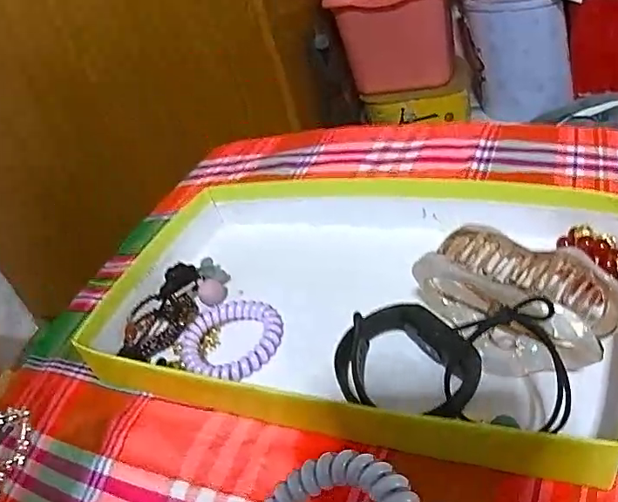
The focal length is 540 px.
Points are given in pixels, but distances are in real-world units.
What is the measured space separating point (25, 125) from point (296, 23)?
0.503m

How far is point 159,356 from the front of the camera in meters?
0.296

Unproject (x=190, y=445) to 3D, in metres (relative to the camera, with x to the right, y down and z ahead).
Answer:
(-0.059, 0.089, 0.240)

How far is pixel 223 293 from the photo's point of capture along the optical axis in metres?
0.315

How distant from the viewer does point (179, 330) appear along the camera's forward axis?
0.995 feet

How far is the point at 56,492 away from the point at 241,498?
11.7 cm

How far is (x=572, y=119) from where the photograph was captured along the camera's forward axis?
84.5 cm

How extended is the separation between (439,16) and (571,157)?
2.184 ft

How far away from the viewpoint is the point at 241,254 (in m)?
0.353

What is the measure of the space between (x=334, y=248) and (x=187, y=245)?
107mm

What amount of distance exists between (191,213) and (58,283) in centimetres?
91.3

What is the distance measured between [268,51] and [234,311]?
0.547m

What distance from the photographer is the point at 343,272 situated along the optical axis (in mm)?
305

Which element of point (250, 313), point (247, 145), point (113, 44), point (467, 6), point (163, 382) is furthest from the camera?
point (467, 6)

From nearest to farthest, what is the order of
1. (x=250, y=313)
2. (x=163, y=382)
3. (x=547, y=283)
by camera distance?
(x=547, y=283)
(x=163, y=382)
(x=250, y=313)

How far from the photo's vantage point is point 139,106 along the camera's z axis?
2.703 ft

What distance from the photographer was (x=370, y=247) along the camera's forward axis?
31.6 cm

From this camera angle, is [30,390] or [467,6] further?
[467,6]

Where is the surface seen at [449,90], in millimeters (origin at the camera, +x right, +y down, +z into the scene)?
(252, -318, 978)

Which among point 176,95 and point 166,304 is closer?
point 166,304

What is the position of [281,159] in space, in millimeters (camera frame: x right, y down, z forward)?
(-25, -80, 459)

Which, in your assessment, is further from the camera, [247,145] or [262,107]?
[262,107]

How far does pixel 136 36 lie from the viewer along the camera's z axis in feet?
2.446
